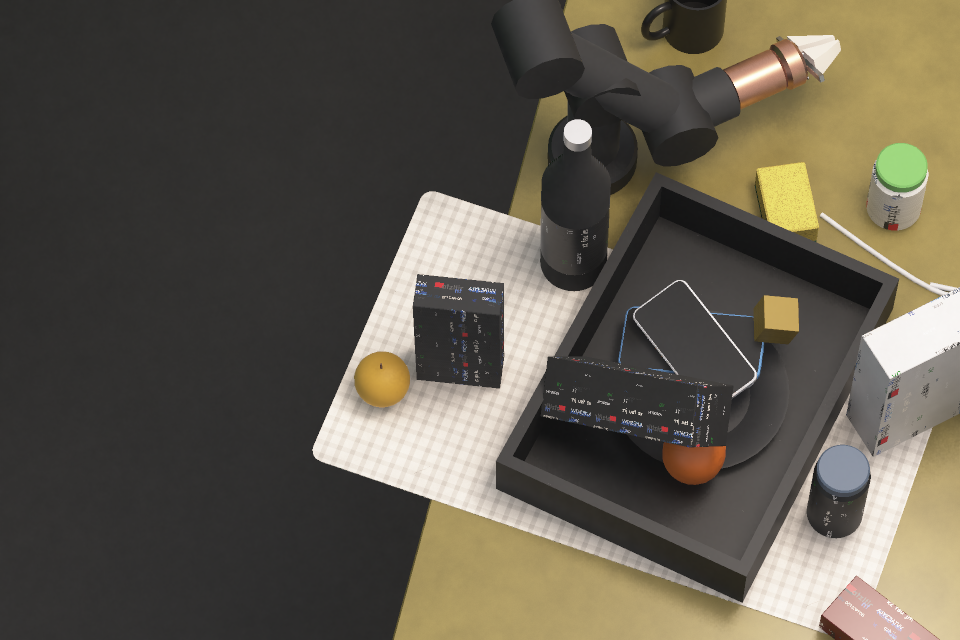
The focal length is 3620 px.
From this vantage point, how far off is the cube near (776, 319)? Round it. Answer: 13 feet
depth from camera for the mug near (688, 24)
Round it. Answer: 14 feet
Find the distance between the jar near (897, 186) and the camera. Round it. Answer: 13 feet
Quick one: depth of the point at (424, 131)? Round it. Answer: 17 feet
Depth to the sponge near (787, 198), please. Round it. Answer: 13 feet
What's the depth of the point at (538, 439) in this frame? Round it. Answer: 13 feet
